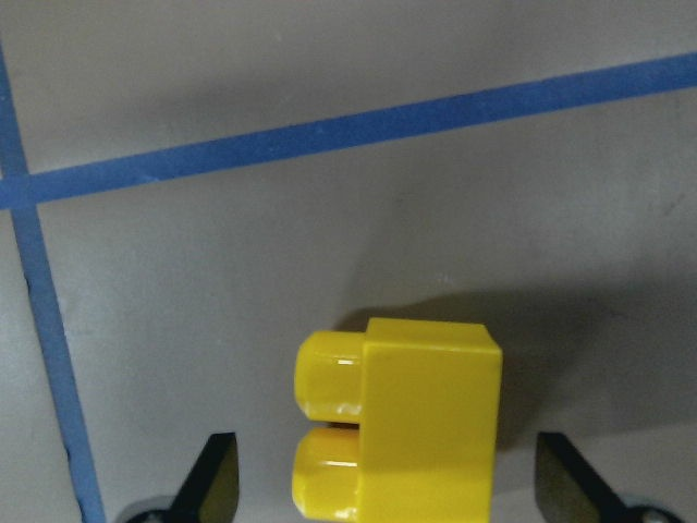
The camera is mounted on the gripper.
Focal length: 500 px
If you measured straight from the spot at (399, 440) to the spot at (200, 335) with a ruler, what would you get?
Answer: roughly 7.8 centimeters
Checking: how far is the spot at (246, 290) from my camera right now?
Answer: Roughly 17.2 centimeters.
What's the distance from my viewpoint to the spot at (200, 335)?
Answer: I'd estimate 17.5 centimeters.
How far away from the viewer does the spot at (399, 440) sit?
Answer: Roughly 13.9 centimeters from the viewpoint.
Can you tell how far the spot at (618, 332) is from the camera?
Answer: Estimated at 16.2 centimeters.
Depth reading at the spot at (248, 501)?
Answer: 18.0 centimeters or so.
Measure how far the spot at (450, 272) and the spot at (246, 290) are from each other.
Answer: About 6.8 centimeters.
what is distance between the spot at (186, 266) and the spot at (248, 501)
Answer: Just about 8.7 centimeters.
